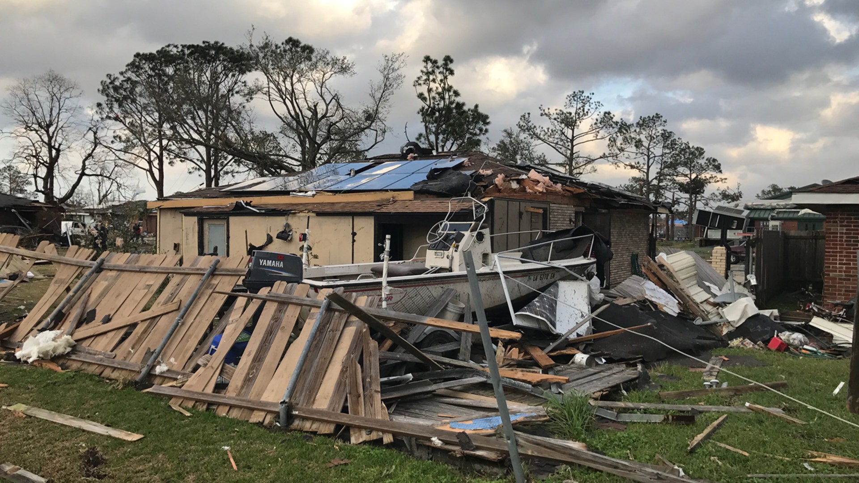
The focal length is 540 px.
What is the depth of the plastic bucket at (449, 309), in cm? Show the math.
Opposite edges: (438, 313), (464, 313)
Real size: about 34.8 cm
Size in pixels = 464 - 438 = 26 px
Distance = focal length * real size / size in pixels = 540 * 34.8 / 26 = 722.8 cm
